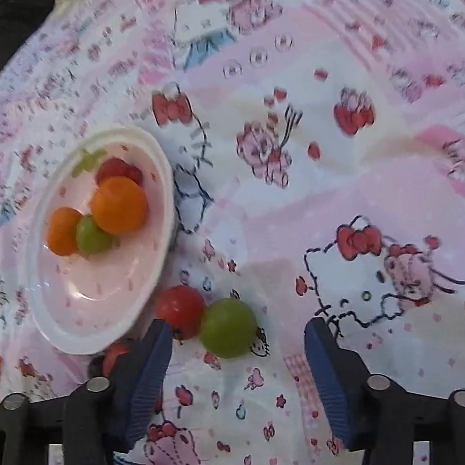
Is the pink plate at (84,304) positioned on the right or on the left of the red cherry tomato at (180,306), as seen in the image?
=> Left
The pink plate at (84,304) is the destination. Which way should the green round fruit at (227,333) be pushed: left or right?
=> Left
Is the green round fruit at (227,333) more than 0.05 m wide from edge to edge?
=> Nope
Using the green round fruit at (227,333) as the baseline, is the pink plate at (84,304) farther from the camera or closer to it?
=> Farther
